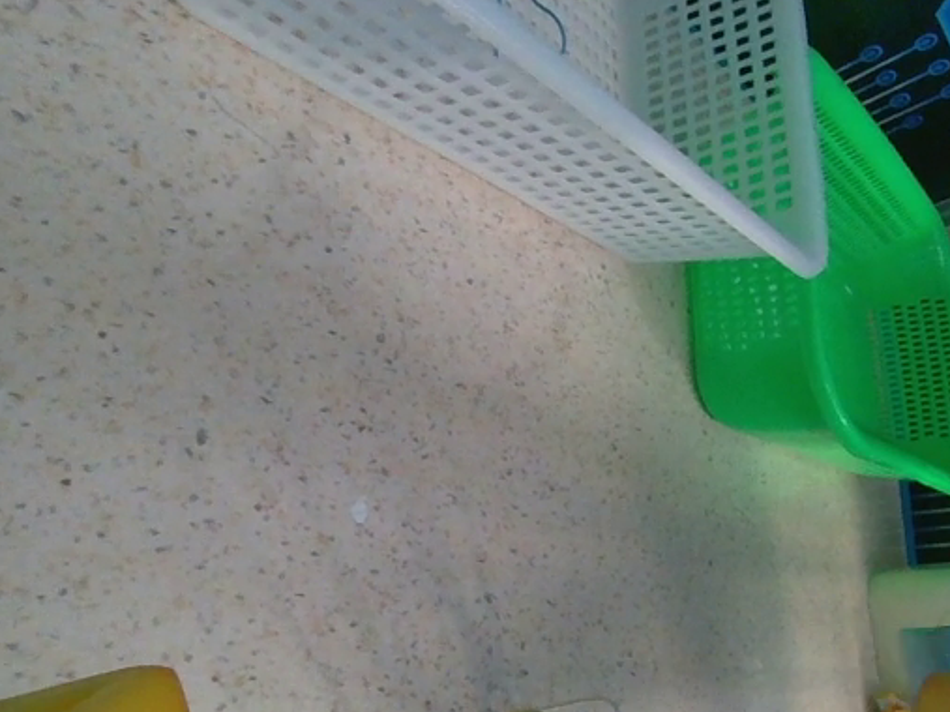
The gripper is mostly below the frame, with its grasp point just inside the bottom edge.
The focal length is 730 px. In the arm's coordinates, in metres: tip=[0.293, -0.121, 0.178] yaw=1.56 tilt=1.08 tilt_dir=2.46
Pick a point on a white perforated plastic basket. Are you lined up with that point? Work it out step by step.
White perforated plastic basket: pixel (521, 102)
Going straight down, the gripper lands at: (95, 679)
Gap right in the picture: about 0.082 m
Gap up in the picture: about 0.200 m
Picture right, in the arm's axes = (cos(yaw), sin(yaw)) = (cos(1.56), sin(1.56)) = (0.011, 1.000)
Picture up, in the arm's axes = (-sin(yaw), cos(yaw)) = (-1.000, 0.011)
Move = gap right * picture right + gap up * picture up = 0.082 * (0.011, 1.000) + 0.200 * (-1.000, 0.011) = (-0.199, 0.084) m
Goal = tip + move = (0.293, -0.121) + (-0.199, 0.084) = (0.094, -0.037) m
Distance to move = sqrt((-0.199)^2 + 0.084^2) = 0.216 m
Lined up (within 0.02 m)? 0.216 >= 0.02, so no
